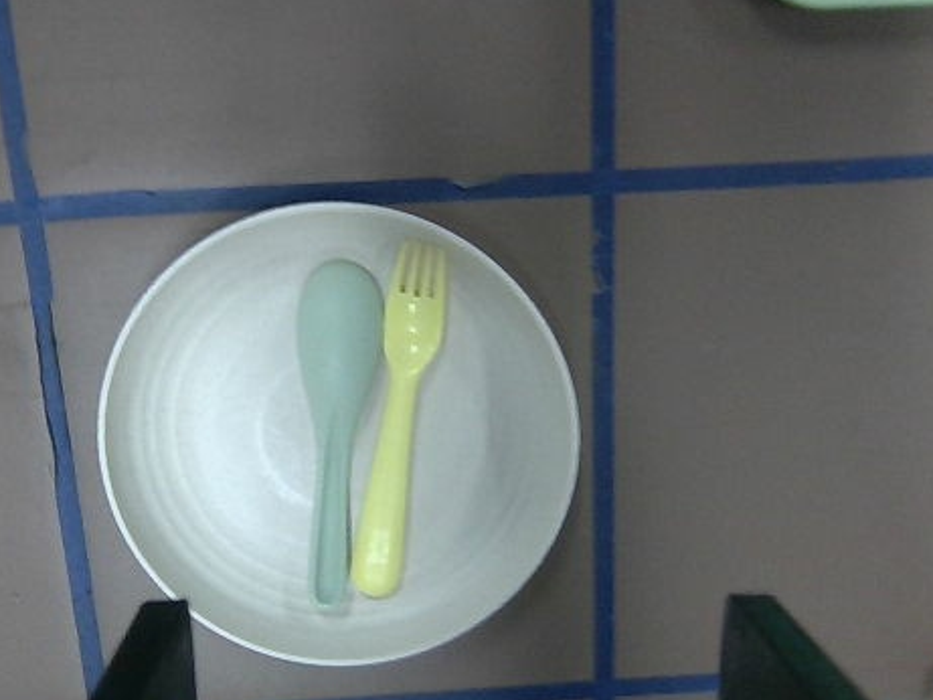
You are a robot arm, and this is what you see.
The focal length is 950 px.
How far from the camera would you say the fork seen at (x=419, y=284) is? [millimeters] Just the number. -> 398
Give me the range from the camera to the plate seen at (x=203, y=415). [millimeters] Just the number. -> 417
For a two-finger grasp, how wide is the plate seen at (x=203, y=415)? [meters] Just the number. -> 0.208
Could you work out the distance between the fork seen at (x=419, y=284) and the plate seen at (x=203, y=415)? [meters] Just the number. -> 0.112
